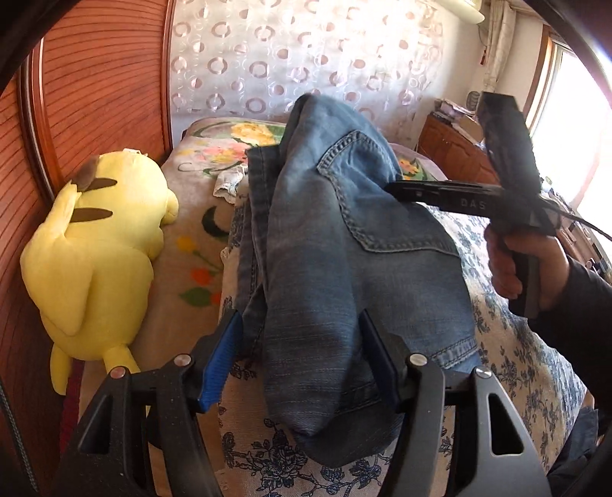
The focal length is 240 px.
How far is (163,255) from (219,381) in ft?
1.328

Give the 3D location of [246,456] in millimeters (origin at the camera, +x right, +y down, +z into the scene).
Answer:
(-29, 108, 91)

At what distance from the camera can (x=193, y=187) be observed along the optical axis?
56.8cm

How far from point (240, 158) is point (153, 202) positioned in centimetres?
48.7

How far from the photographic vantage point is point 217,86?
138.7cm

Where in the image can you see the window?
(574, 126)

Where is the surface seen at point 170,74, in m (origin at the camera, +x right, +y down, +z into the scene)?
(-0.992, -1.397, 1.198)

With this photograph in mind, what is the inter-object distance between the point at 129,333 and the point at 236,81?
72.31 inches

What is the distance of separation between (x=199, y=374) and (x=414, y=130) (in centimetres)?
240.4

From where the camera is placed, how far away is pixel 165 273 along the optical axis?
0.386 meters

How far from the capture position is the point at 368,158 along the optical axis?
197 mm

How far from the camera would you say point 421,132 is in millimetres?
1846

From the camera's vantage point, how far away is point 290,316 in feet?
0.352

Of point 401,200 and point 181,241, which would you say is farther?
point 181,241

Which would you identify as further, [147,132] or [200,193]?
[147,132]

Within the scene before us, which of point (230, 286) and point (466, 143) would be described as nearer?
point (230, 286)

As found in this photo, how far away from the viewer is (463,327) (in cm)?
12.1

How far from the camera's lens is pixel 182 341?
32.2 cm
